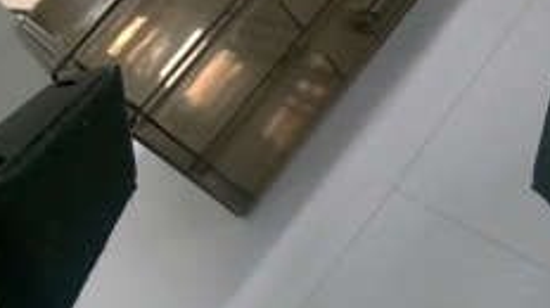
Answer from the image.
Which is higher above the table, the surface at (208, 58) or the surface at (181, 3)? surface at (181, 3)
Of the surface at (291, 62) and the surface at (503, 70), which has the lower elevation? surface at (503, 70)
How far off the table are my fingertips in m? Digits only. 0.082
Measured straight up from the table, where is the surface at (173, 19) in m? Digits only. 0.083
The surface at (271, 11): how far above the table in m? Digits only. 0.055
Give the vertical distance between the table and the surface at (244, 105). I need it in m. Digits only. 0.037
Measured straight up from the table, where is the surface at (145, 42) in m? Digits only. 0.084
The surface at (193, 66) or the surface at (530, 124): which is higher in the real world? surface at (193, 66)
